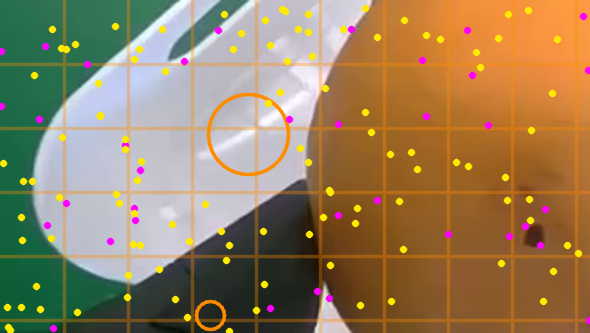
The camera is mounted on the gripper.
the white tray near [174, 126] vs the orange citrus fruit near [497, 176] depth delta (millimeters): 139
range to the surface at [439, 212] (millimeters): 78
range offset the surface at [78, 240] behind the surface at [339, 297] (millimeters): 45
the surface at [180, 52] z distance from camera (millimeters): 210
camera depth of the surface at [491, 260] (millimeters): 78
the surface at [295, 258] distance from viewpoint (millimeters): 89
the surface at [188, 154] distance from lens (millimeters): 213
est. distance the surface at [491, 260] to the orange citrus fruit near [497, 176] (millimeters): 11
